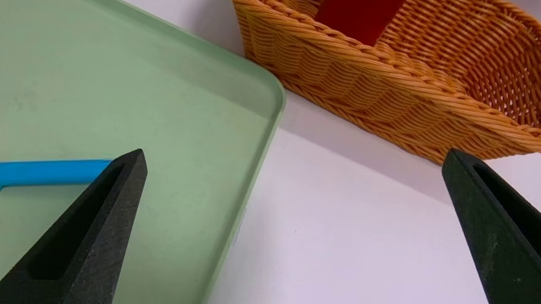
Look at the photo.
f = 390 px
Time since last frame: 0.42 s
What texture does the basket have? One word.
Woven
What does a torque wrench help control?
How tightly a bolt is turned
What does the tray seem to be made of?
Smooth plastic
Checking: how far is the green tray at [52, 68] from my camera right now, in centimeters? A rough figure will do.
29 centimeters.
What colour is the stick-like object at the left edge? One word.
Blue
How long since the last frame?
It has been 0.42 s since the last frame.
